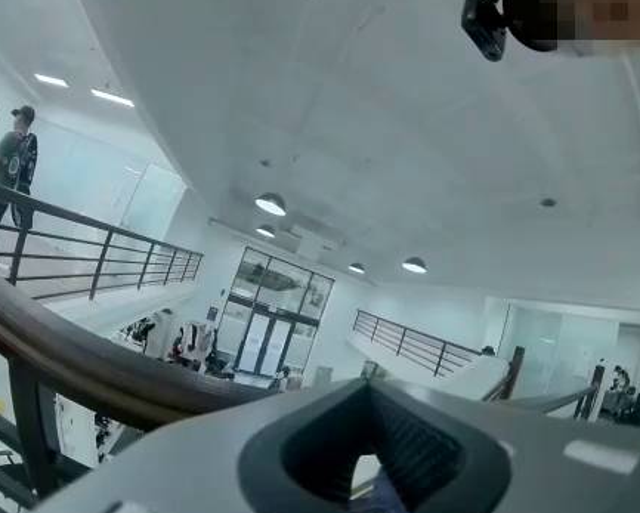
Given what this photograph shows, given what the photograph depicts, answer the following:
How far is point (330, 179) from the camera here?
4428 millimetres

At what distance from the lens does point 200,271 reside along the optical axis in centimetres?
663.1

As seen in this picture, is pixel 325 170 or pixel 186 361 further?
pixel 186 361

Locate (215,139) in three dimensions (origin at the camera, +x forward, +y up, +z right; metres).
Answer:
(3.624, 1.981, -1.836)

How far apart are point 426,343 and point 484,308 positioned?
5.071 ft

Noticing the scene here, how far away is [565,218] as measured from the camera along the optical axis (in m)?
2.242

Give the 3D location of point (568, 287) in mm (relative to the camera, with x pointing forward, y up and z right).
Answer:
(2297, -441, 4023)

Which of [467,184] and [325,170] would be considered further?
[325,170]

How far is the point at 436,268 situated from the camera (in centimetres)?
496.1

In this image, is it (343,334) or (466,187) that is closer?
(466,187)

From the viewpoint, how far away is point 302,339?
7880mm

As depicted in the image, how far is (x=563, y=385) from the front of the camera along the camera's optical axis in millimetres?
2575

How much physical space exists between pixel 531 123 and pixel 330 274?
709.5cm

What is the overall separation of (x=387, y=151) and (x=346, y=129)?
2.247 feet

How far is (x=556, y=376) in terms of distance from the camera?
279.0 centimetres

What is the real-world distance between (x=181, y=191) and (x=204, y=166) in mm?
725

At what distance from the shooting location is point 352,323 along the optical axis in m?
8.134
